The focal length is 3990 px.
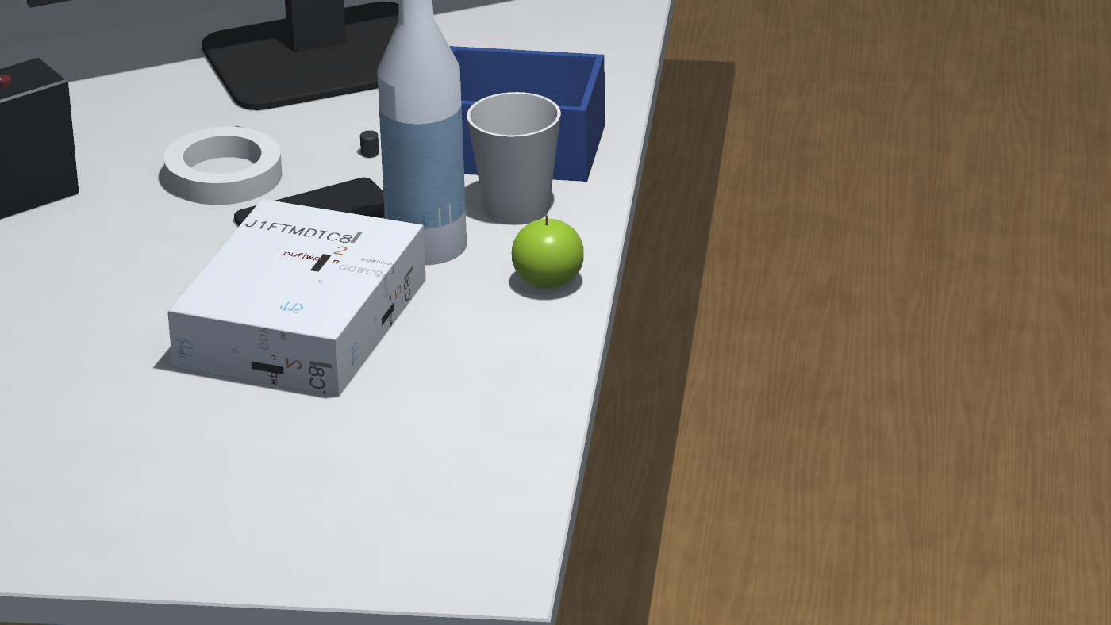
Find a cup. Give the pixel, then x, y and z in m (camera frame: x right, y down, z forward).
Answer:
(515,154), at (-0.037, -0.148, 3.730)

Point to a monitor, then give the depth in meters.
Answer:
(300,52), 4.073 meters

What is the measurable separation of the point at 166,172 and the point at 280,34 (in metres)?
0.31

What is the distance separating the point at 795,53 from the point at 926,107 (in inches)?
10.04

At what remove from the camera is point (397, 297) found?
11.917 ft

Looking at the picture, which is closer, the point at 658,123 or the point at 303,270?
the point at 303,270

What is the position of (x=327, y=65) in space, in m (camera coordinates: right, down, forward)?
(-0.232, -0.251, 4.048)

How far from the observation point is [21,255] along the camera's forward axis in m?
3.75

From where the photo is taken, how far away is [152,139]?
12.938 feet

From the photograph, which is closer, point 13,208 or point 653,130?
point 13,208

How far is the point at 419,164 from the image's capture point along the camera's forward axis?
12.024 ft

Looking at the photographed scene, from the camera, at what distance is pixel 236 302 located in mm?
3554

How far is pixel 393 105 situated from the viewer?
364.2 cm

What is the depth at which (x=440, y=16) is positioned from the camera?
4159 millimetres

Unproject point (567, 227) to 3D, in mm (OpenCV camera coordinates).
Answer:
(11, -78, 3662)

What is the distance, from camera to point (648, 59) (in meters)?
4.07

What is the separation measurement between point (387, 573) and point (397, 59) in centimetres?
55.7

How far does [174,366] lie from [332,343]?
166mm

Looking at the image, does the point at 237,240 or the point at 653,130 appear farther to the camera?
the point at 653,130
